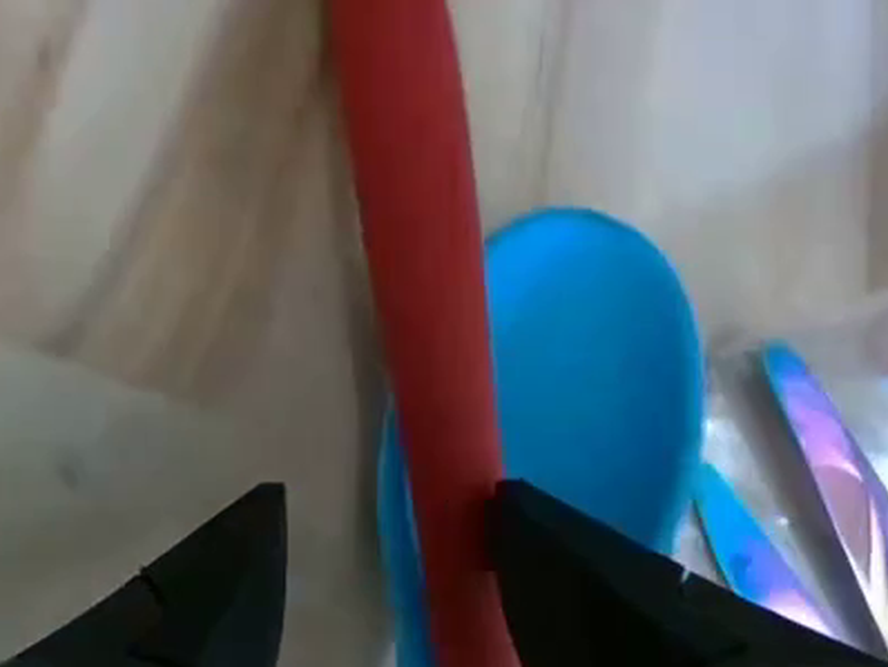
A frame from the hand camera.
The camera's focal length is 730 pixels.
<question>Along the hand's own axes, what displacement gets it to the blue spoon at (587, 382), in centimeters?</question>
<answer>right by 3.6; up by 1.1; forward by 3.3</answer>
